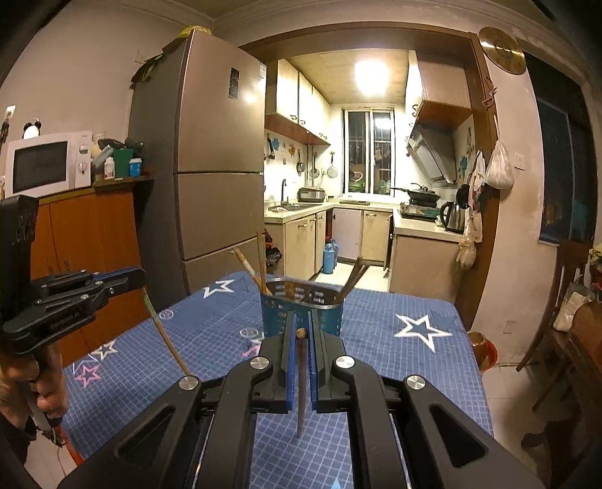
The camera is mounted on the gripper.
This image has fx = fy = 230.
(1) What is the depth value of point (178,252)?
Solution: I'd say 85.8 cm.
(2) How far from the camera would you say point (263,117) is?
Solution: Somewhere near 111.1 cm.
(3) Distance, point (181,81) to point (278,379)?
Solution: It comes to 104.5 cm.
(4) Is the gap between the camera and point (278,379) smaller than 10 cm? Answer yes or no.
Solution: yes
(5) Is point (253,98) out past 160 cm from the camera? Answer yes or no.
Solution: no
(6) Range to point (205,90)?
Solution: About 73.2 cm from the camera.
